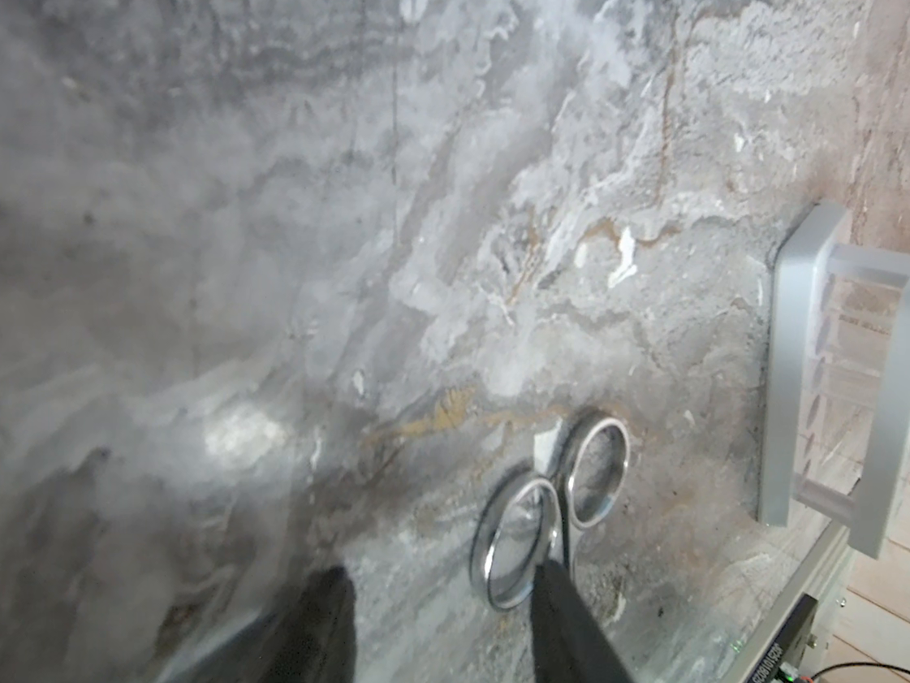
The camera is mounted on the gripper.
Q1. To grab the scissors seen at (x=567, y=512), do I steer left or right?
A1. Right.

Q2. Find the distance between the scissors seen at (x=567, y=512) and the camera.
A2. 144 millimeters.

